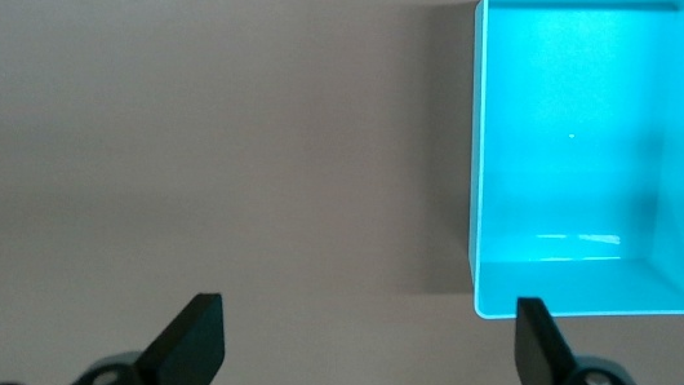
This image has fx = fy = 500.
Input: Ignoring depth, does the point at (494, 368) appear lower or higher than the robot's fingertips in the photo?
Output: lower
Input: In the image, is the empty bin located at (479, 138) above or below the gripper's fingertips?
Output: above
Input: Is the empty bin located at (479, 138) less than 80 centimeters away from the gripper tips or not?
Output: yes
